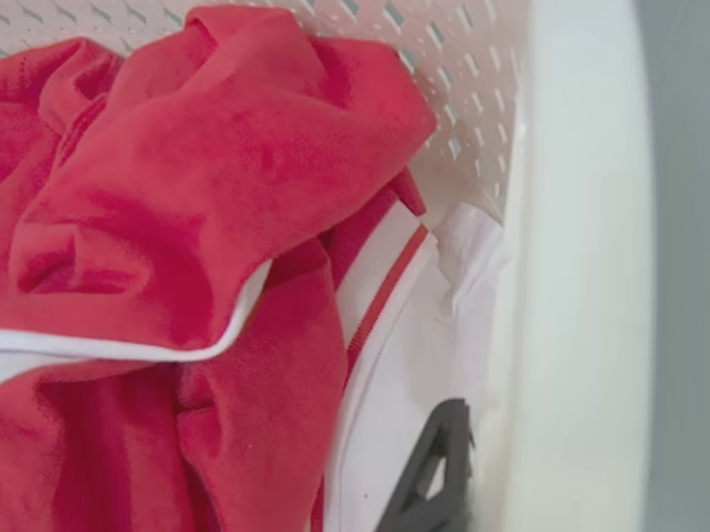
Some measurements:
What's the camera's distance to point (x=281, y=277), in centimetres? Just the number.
13.8

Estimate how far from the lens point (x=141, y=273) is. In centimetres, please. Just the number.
12.2

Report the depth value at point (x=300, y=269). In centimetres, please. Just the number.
13.9

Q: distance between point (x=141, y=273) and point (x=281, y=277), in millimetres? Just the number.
27

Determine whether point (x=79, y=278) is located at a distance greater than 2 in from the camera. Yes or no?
yes

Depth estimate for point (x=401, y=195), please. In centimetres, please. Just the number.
15.8

